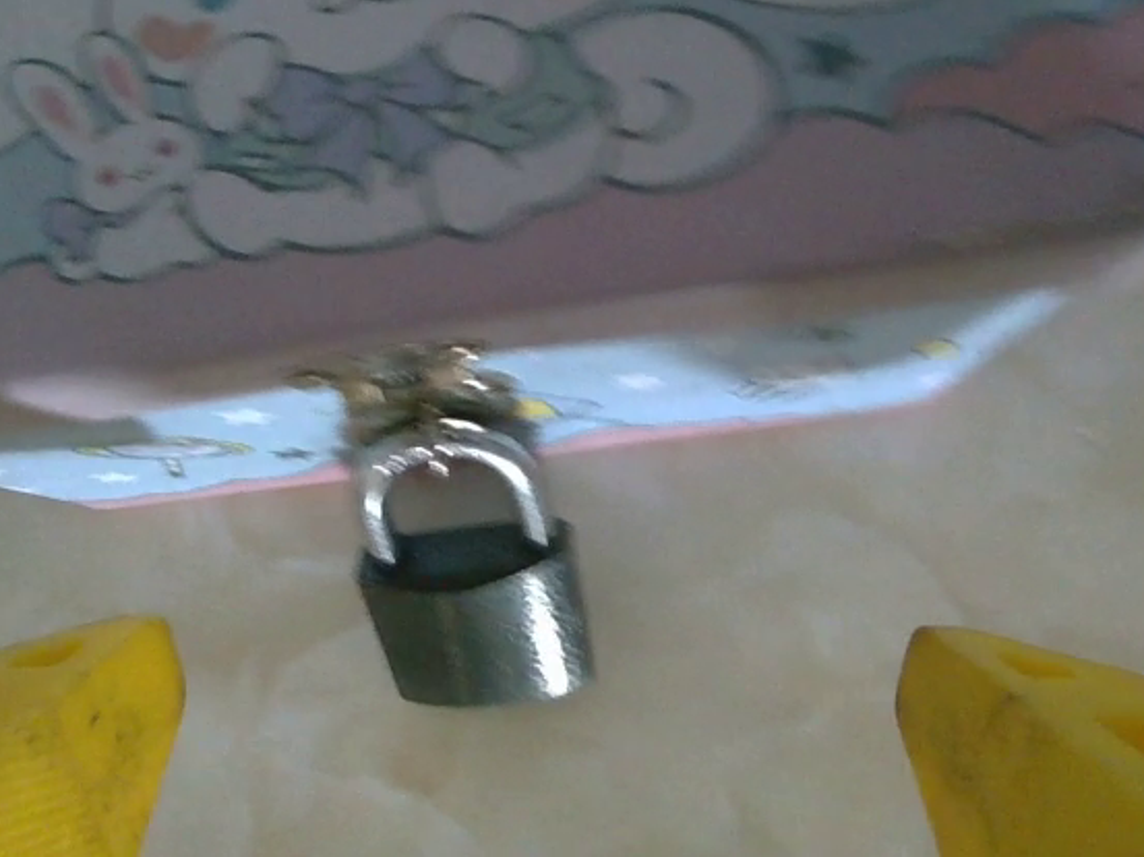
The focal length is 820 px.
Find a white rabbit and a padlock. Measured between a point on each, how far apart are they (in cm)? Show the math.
White rabbit: pixel (121, 226), depth ≈ 8.4 cm
Padlock: pixel (474, 607), depth ≈ 11.5 cm
Difference in the image plane ≈ 5.9 cm
Depth difference = 11.5 − 8.4 = 3.1 cm
Distance = √(difference in the image plane² + depth difference²) = √(5.9² + 3.1²) = 6.7 cm
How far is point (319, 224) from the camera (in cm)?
8.1
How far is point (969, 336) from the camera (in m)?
0.10
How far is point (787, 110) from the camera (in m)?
0.08
